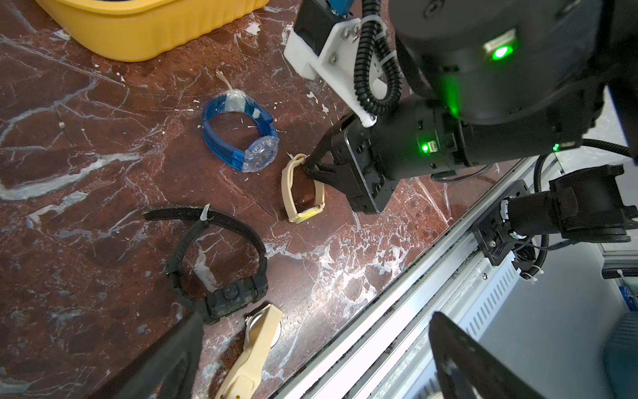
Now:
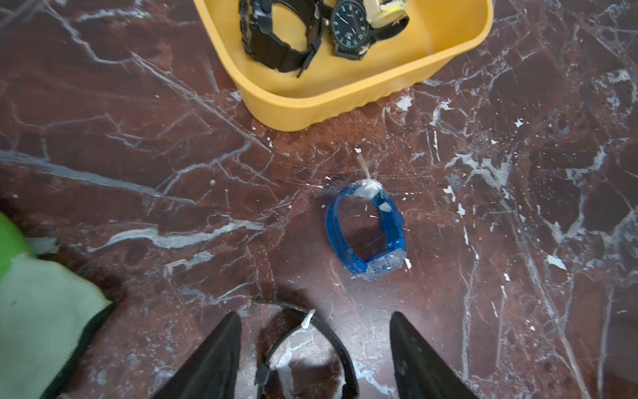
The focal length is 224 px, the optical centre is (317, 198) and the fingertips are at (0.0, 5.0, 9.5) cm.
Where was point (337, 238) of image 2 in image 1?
[219, 147]
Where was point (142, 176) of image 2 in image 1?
out of view
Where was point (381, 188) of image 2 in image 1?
[246, 97]
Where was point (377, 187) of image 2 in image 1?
[243, 95]
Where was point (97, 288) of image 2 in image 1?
out of view
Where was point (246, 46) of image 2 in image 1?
out of view
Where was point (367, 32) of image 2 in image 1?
out of view
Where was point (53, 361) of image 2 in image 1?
out of view
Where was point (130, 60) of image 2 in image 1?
out of view
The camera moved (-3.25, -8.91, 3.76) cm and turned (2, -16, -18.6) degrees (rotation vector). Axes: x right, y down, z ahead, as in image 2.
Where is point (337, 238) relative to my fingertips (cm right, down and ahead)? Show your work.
In image 1: (219, 147)
Lens distortion: small
Corrected for the turn = (219, 147) rotated by (-2, 16, 18.6) degrees = (305, 141)
Parallax in y = 141 - 238 = -97 px
Pixels from centre = 141 - 198 = -57 px
Depth = (focal length * move down - pixels from centre * move ahead) / parallax = (224 * (-8.91) - (-57) * 3.76) / (-97) = (-1995.84 - (-214.32)) / (-97) = -1781.52 / (-97) = 18.4 cm
Right of the camera ~ 1.6 cm
Down from the camera ~ 3.1 cm
From the fingertips = (right, down, depth) - fingertips = (1.6, 3.1, 18.4) - (0.0, 5.0, 9.5) = (1.6, -1.9, 8.9) cm
Between the fingers? no
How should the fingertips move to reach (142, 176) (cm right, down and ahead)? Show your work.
In image 1: out of view, so can't triangulate
Depth ~ 17.9 cm
Right of the camera ~ -14.1 cm
Down from the camera ~ -1.6 cm
From the fingertips = (right, down, depth) - fingertips = (-14.1, -1.6, 17.9) - (0.0, 5.0, 9.5) = (-14.1, -6.6, 8.4) cm
Between the fingers? no
